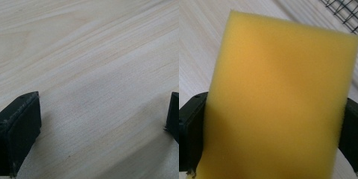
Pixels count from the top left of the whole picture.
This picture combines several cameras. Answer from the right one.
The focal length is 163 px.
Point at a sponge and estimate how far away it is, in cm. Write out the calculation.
Location: (277, 101)
Edge pixels: (209, 92), (342, 120)
Size in the image = √((342 - 209)² + (120 - 92)²) = 136 px
Physical size ≈ 6.8 cm
Distance from the camera = focal length · physical size / size in the image = 163 · 6.8 / 136 = 8.1 cm
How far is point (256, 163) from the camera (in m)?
0.08
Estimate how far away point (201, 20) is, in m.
0.19
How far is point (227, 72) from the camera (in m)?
0.08
